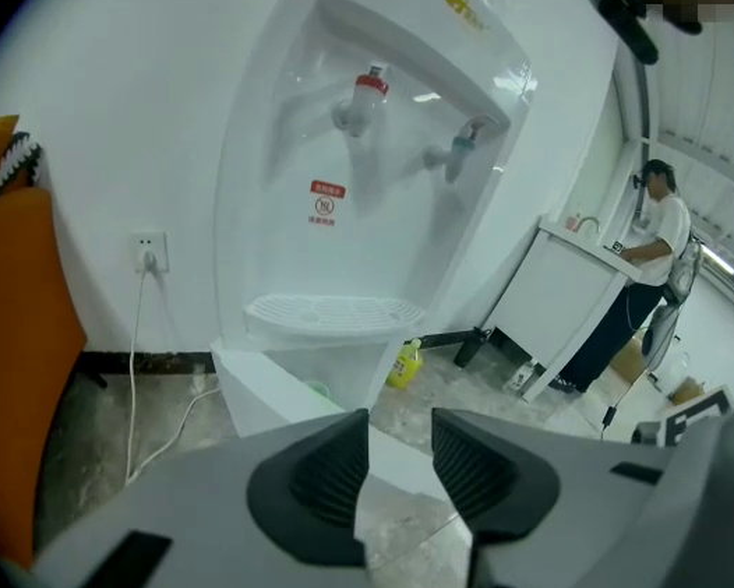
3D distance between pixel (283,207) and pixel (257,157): 5 centimeters
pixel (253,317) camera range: 21 centimeters
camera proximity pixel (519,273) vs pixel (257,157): Pixel (257,157)
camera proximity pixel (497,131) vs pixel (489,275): Pixel (497,131)
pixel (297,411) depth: 19 centimeters
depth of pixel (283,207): 20 centimeters
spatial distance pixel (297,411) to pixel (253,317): 10 centimeters
